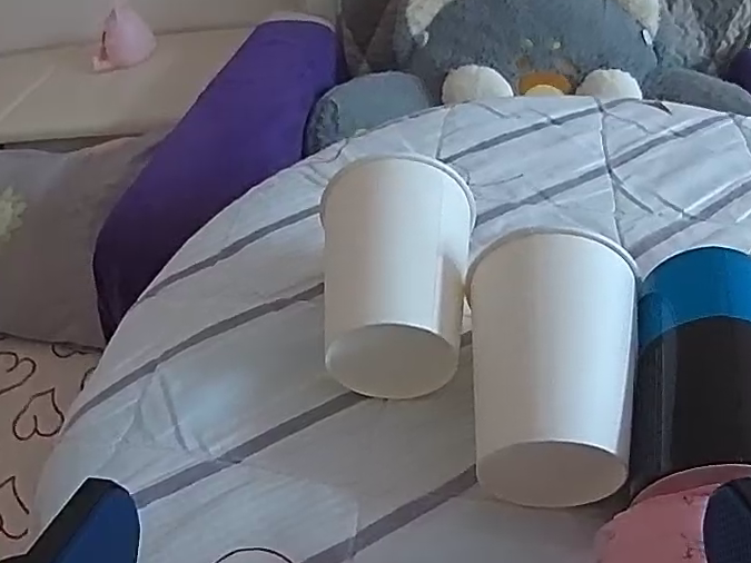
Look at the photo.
Using a depth slice that isolates whichever of the grey plush toy and the white paper cup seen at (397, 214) is nearer, would the slice exclude the white paper cup?
Answer:
no
If the gripper ignored the item closer to the image's top edge, which of the grey plush toy or the white paper cup would it pick?
Answer:
the white paper cup
If a loop walks image rows from top to bottom, which of the white paper cup or the grey plush toy does it hit first?
Answer:
the grey plush toy
